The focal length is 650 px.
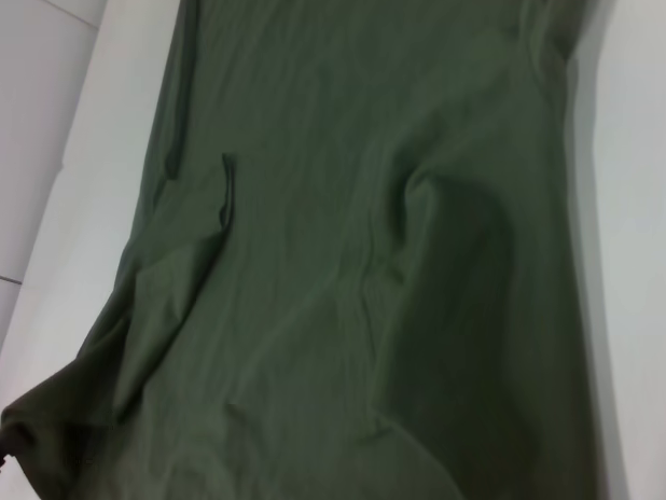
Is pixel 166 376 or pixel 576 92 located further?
pixel 166 376

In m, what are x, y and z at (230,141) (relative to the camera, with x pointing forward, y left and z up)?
(0.498, 0.078, 0.082)

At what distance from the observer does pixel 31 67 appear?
35.75 inches

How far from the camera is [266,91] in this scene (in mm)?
480

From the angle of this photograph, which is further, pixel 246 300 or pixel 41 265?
pixel 41 265

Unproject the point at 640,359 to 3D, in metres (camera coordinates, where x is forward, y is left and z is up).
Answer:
(0.222, -0.104, -0.037)

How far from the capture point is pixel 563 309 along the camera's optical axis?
24.4 centimetres

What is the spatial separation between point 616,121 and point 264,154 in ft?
0.83

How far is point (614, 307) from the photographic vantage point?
233 millimetres

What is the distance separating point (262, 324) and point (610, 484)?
218mm

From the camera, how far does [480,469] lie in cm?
24.1

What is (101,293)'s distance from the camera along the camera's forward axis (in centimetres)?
61.5

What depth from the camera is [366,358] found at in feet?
1.00

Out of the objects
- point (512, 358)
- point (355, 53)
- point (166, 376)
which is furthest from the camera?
point (166, 376)

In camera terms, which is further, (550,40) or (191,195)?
(191,195)

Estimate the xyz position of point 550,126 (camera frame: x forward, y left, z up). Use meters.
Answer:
(0.272, -0.090, 0.051)

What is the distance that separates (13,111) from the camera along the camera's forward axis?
885 mm

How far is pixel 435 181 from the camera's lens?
0.985ft

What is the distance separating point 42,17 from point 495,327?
892 millimetres

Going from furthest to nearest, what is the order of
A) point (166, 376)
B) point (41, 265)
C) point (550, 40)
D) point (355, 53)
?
point (41, 265), point (166, 376), point (355, 53), point (550, 40)

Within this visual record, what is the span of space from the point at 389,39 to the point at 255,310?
0.587 feet

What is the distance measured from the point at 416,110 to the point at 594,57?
9.2cm

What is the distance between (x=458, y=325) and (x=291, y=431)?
11.7 centimetres
